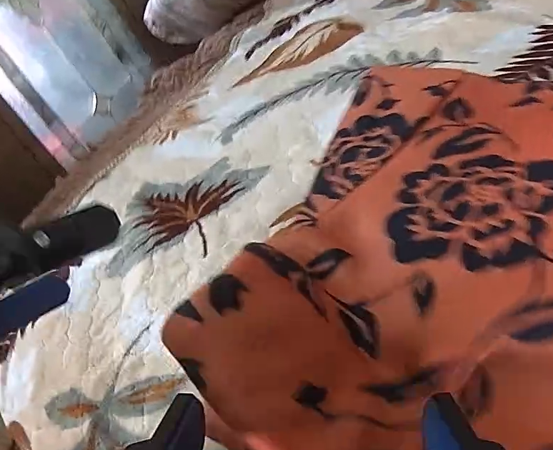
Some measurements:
the spot at pixel (412, 225) depth	17.3 cm
the spot at pixel (391, 116) depth	22.9 cm
the spot at pixel (403, 249) depth	16.6 cm
the spot at pixel (480, 213) depth	16.1 cm
the spot at pixel (390, 250) depth	16.9 cm
the spot at pixel (429, 49) depth	38.5 cm
depth at the spot at pixel (348, 281)	16.7 cm
